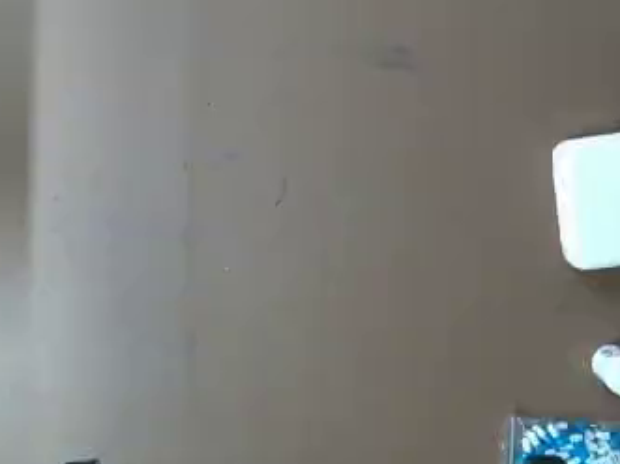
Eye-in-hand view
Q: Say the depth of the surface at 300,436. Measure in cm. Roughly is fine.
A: about 64 centimeters
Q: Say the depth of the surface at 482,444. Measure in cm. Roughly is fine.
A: about 63 centimeters
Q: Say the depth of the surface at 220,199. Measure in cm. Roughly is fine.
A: about 63 centimeters
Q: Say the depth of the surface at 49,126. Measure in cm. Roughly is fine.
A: about 63 centimeters
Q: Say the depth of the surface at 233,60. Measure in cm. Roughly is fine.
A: about 61 centimeters
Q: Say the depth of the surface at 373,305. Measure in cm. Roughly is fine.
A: about 63 centimeters
